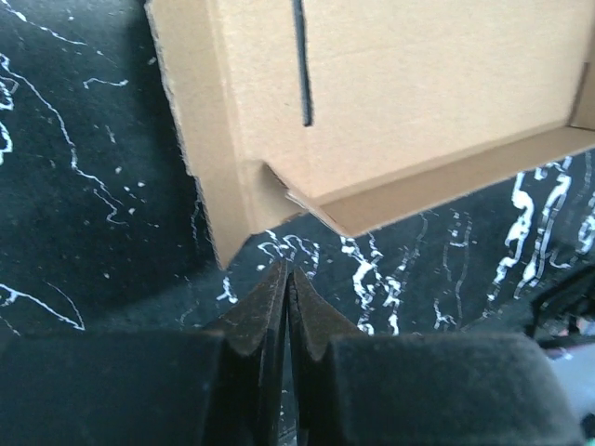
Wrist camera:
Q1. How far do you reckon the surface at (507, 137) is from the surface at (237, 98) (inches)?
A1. 6.7 inches

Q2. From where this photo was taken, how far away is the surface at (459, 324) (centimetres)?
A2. 29.2 centimetres

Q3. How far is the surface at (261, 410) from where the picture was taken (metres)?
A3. 0.060 metres

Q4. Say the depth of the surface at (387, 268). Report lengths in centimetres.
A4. 22.2 centimetres

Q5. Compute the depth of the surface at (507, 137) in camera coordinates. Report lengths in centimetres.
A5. 21.7 centimetres

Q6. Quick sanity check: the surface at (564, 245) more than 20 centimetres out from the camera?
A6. yes

